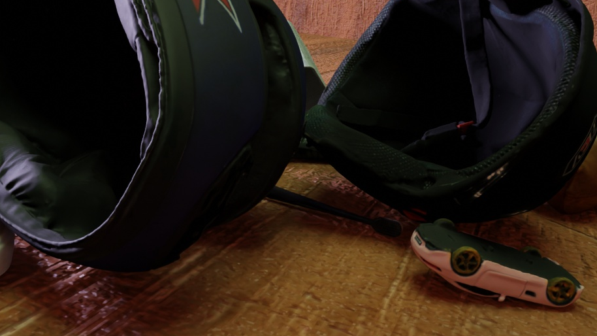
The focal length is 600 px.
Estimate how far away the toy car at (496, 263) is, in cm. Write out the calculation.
Edge pixels: (409, 239), (578, 298)
Real size ≈ 12.7 cm
Size in the image = √((578 − 409)² + (298 − 239)²) = 179 px
Distance = focal length × real size ÷ size in the image = 600 × 12.7 ÷ 179 = 42.6 cm
